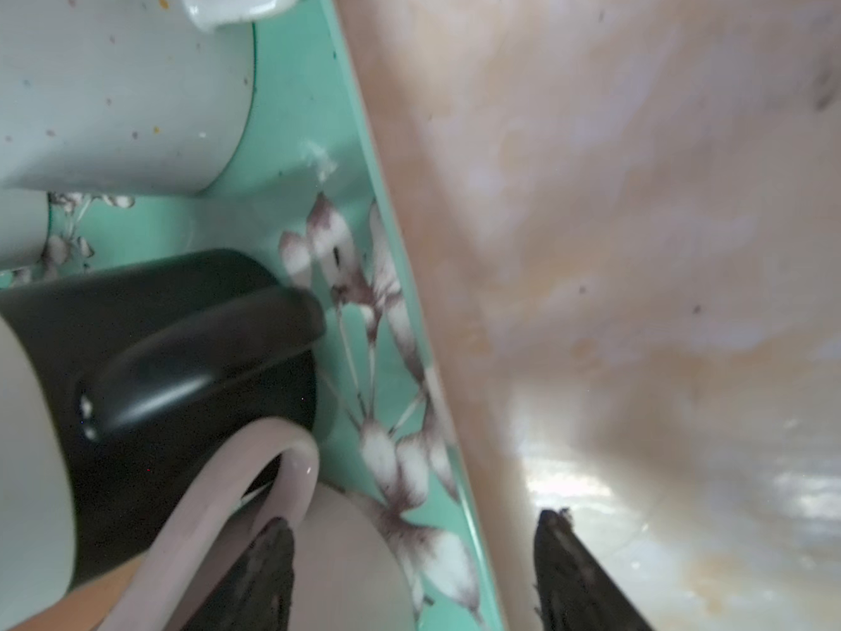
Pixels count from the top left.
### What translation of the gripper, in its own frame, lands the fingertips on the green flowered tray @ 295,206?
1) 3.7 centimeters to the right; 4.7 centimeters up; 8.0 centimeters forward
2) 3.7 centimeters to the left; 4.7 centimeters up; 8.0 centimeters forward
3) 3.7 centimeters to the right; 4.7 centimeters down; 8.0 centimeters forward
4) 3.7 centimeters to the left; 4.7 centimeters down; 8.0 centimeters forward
2) 3.7 centimeters to the left; 4.7 centimeters up; 8.0 centimeters forward

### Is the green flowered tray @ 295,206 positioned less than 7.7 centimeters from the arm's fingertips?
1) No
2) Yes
1) No

